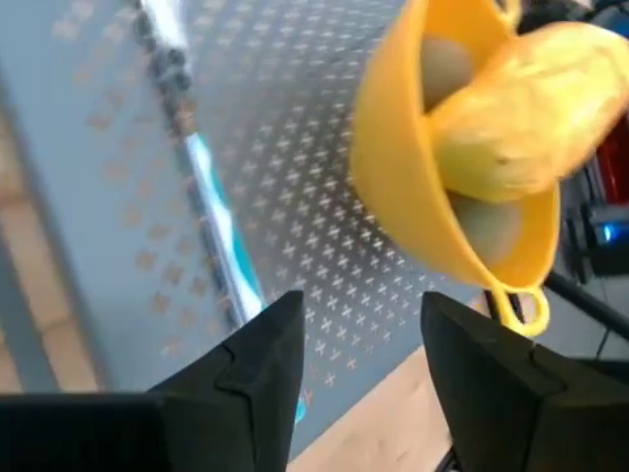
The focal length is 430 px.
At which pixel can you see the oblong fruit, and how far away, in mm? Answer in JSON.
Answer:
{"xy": [533, 106], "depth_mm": 144}

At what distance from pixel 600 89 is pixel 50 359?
309mm

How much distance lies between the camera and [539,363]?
2.62 inches

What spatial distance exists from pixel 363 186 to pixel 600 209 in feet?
13.359

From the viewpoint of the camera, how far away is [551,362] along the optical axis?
0.067 m

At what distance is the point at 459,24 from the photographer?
8.35 inches

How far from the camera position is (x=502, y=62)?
162mm

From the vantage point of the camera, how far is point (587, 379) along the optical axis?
61 millimetres

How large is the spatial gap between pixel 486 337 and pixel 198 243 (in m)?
0.115

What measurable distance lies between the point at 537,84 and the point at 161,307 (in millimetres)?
154

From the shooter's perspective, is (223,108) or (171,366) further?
(223,108)

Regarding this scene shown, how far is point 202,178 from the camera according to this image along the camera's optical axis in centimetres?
16.5

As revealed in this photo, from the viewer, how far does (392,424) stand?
0.459 meters

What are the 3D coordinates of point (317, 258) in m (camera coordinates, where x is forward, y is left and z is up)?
(0.203, -0.002, -0.011)

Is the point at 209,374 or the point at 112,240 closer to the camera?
the point at 209,374

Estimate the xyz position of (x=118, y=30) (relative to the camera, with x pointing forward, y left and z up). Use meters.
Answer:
(0.152, 0.069, 0.073)

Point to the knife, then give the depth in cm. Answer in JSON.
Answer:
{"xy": [211, 198], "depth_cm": 16.6}

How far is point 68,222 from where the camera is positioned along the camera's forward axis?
0.134m

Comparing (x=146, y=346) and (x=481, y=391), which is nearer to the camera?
(x=481, y=391)
